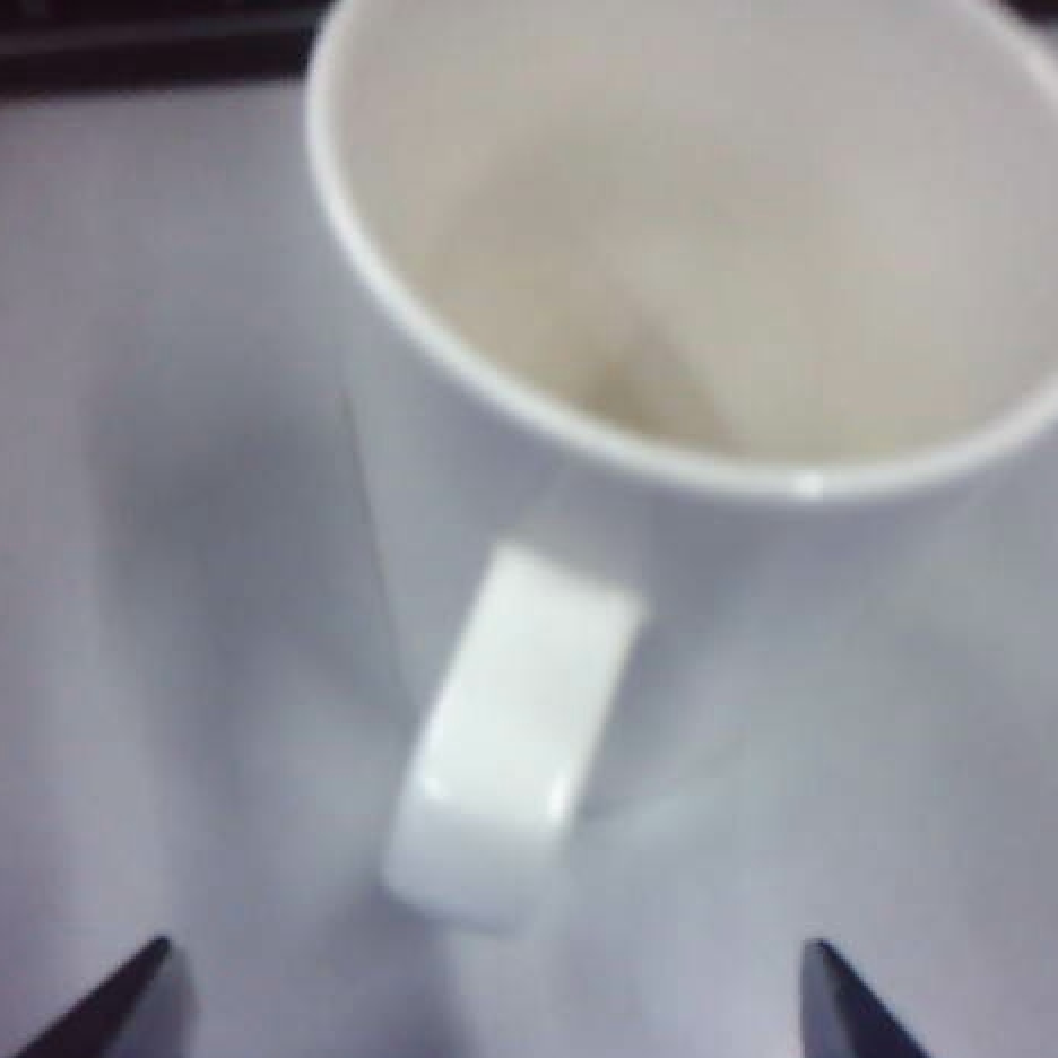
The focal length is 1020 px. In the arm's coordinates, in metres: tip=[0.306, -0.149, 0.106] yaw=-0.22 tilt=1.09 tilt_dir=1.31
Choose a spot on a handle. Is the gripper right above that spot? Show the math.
Handle: at (548, 638)
Spot straight below the gripper: (488, 956)
Gap right in the picture ≈ 0.003 m
Gap up in the picture ≈ 0.025 m
Picture right, in the arm's axes = (cos(yaw), sin(yaw)) = (cos(-0.22), sin(-0.22)) = (0.976, -0.218)
Picture up, in the arm's axes = (-sin(yaw), cos(yaw)) = (0.218, 0.976)
Move = gap right × picture right + gap up × picture up = 0.003 × (0.976, -0.218) + 0.025 × (0.218, 0.976) = (0.008, 0.024) m
Target = tip + move = (0.306, -0.149) + (0.008, 0.024) = (0.314, -0.125) m
Distance to move = √(0.008² + 0.024²) = 0.025 m
Lined up (within 0.02 m)? 0.025 ≥ 0.02, so no
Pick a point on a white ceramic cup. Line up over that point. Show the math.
White ceramic cup: at (717, 281)
Spot straight below the gripper: (488, 956)
Gap right in the picture ≈ 0.027 m
Gap up in the picture ≈ 0.099 m
Picture right, in the arm's axes = (cos(yaw), sin(yaw)) = (cos(-0.22), sin(-0.22)) = (0.976, -0.218)
Picture up, in the arm's axes = (-sin(yaw), cos(yaw)) = (0.218, 0.976)
Move = gap right × picture right + gap up × picture up = 0.027 × (0.976, -0.218) + 0.099 × (0.218, 0.976) = (0.048, 0.091) m
Target = tip + move = (0.306, -0.149) + (0.048, 0.091) = (0.354, -0.058) m
Distance to move = √(0.048² + 0.091²) = 0.103 m
Already lined up (within 0.02 m)? 0.103 ≥ 0.02, so no
